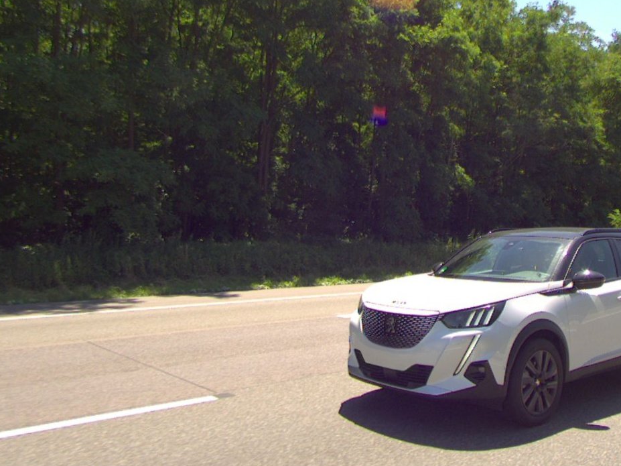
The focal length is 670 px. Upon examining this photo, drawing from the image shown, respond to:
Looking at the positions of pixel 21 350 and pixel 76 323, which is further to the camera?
pixel 76 323

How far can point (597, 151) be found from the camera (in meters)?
36.6

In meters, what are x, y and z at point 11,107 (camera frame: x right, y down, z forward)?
(-7.95, -3.22, 18.43)

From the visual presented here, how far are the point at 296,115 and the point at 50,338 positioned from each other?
16632 millimetres

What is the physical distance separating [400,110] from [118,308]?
1589 cm

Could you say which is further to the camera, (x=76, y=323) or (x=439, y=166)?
(x=439, y=166)

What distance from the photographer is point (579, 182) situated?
36.9 meters

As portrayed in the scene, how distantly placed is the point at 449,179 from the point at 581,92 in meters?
8.91

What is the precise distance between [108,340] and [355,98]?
17190 millimetres

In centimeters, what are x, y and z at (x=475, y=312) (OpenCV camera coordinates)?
(135, 62, 531)

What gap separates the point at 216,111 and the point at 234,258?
195 inches

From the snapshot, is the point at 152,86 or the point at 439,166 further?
the point at 439,166

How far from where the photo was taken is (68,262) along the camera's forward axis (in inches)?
695

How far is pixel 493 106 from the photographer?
33724 mm

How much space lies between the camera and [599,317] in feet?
18.4

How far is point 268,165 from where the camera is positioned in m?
27.7

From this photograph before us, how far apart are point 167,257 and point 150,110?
15.9 feet

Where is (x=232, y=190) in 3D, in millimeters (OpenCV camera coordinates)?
(-2802, -1482, 24357)

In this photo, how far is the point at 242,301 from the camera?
1430 centimetres

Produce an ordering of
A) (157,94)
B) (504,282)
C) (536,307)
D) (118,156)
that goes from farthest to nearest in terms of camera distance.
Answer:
(157,94)
(118,156)
(504,282)
(536,307)

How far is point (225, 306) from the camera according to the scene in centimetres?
1326

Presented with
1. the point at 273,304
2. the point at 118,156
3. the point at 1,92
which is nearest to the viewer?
the point at 273,304

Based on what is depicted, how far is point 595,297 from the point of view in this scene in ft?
18.5
